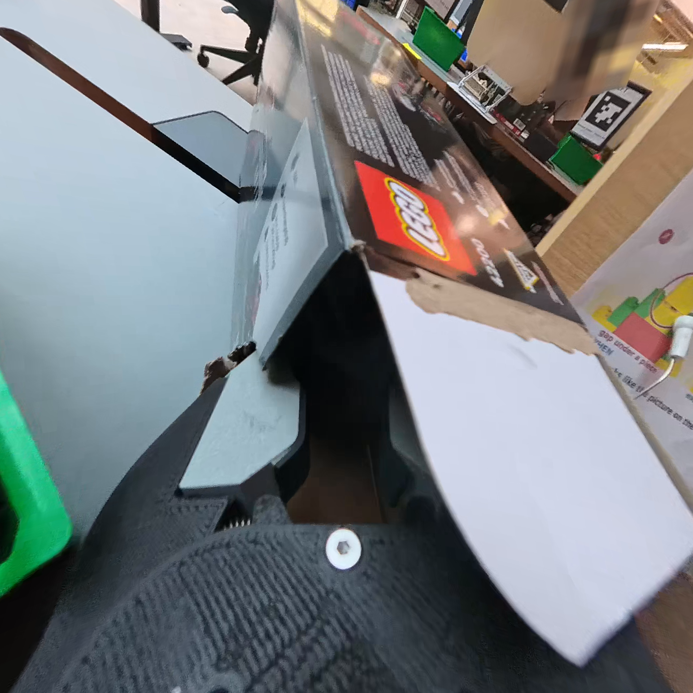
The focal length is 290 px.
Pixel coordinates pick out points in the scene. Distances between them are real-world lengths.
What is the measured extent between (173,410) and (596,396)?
0.173 meters

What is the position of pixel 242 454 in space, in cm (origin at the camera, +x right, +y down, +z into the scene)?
(-2.5, 2.6, 7.0)

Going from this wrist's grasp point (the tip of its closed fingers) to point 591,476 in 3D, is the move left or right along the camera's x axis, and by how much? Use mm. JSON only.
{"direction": "right", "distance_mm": 44}

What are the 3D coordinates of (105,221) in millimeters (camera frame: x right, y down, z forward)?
(-157, -81, 189)

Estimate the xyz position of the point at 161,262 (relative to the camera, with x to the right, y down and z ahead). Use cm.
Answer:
(-12.3, -5.6, 19.3)

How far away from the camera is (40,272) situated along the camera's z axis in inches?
6.12

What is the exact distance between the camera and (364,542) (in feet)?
0.167

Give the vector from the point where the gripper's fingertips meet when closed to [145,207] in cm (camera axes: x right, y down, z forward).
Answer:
(-14.4, -8.5, 5.7)

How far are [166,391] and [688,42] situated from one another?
7.729 m

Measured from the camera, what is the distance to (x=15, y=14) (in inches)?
9.66

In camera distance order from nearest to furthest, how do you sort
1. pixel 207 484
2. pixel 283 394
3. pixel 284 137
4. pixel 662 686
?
pixel 662 686
pixel 207 484
pixel 283 394
pixel 284 137

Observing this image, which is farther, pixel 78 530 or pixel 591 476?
pixel 78 530

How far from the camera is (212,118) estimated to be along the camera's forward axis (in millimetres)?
305

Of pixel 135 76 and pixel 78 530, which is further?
pixel 135 76

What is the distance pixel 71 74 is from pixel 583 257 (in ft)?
1.315

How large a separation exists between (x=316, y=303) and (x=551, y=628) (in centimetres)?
6.5

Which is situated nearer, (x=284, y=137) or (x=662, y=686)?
(x=662, y=686)

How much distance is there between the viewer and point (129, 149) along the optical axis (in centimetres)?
23.0

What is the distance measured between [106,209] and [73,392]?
0.130m

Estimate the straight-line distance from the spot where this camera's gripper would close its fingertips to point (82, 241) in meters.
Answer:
0.167

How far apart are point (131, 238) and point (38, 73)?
17.3 cm

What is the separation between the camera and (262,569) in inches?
1.86

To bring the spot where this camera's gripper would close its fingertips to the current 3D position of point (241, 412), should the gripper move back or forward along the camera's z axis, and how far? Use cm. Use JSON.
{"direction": "back", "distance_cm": 7.1}

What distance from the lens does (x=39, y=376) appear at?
0.439 feet

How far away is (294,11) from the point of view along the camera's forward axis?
12.4 cm

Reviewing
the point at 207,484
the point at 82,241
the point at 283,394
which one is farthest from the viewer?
the point at 82,241

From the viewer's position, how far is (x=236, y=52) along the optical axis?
1691mm
